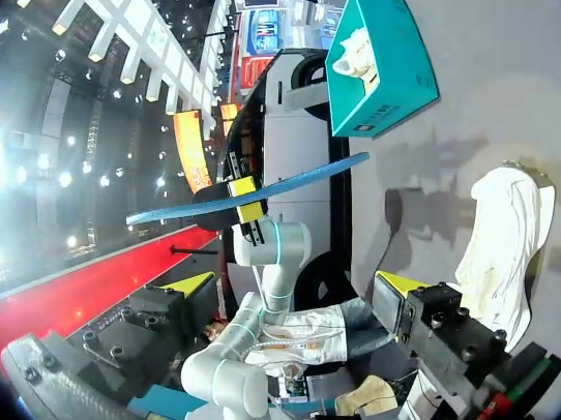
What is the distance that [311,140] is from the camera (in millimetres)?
2552

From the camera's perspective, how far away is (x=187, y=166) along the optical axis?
6.264 m

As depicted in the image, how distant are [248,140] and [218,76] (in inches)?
214.01

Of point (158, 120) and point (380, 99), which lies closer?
point (380, 99)

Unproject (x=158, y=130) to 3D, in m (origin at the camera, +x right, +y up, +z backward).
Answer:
(-3.624, 2.259, -5.458)

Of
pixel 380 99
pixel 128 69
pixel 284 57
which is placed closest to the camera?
pixel 380 99

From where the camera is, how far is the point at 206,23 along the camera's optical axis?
5.412m

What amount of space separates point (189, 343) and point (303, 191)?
253.0 centimetres

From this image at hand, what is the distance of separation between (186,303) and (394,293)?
0.297ft

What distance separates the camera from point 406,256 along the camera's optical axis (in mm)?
487

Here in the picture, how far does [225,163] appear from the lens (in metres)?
2.588

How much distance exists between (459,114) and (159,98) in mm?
7062

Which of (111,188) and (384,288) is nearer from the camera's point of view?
(384,288)

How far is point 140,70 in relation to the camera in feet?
13.841

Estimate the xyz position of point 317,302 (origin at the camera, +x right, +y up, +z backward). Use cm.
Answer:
(45.7, -120.4, -263.7)

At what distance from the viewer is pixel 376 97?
1.142ft

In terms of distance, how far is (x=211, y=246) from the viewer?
7.295 meters

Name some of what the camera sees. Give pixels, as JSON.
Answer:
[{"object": "shoe", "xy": [497, 250]}, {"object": "insole", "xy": [306, 177]}]
